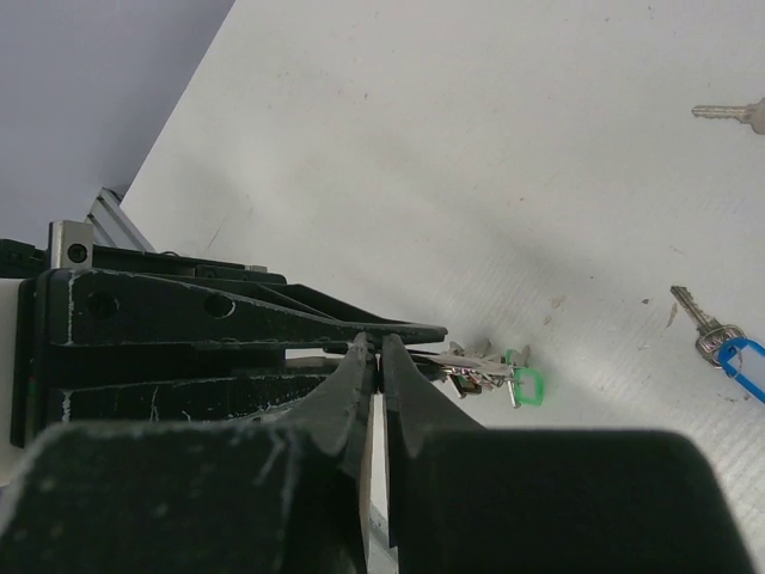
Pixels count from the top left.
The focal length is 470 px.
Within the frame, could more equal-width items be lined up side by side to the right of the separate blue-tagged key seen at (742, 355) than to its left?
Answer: No.
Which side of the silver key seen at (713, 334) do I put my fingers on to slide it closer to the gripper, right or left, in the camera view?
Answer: Right.
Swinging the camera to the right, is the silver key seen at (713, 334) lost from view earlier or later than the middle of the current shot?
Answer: Later.
